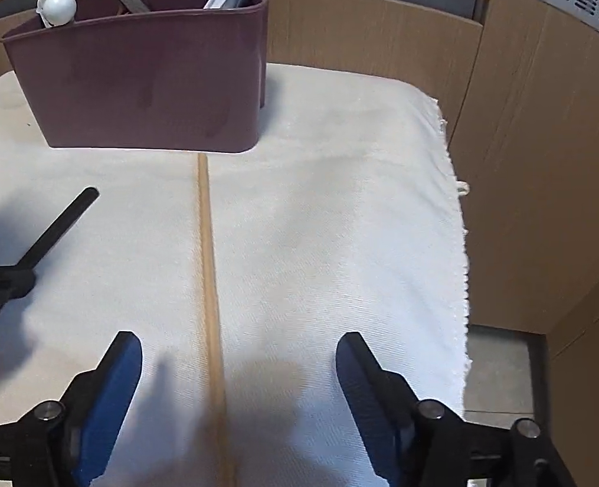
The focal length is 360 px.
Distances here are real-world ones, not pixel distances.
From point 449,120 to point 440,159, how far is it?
14.8 cm

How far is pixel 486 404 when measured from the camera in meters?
0.628

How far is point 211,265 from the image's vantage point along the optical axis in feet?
0.584

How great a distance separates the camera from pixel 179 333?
0.153m

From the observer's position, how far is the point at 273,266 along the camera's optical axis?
0.180 meters

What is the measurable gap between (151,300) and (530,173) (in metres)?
0.445

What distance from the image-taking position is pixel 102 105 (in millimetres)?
206

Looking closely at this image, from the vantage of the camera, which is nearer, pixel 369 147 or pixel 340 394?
pixel 340 394

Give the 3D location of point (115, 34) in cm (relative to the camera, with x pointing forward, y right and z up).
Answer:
(16.5, -10.1, 12.3)

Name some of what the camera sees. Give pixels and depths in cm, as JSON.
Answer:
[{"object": "white cloth", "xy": [359, 225], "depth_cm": 19.9}, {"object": "maroon utensil caddy", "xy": [145, 77], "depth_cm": 19.1}, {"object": "wooden chopstick", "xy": [210, 313], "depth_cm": 16.0}]

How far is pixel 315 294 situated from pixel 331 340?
2.4 cm

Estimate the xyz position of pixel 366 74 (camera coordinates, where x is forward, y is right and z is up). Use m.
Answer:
(0.341, 0.074, 0.171)

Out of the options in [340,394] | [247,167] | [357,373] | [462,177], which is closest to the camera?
[357,373]

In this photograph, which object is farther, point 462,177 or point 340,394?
point 462,177

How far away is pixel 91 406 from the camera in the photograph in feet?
0.233

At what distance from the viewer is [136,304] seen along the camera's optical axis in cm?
16.0

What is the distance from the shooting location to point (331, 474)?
118mm

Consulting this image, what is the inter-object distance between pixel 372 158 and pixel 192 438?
7.82 inches
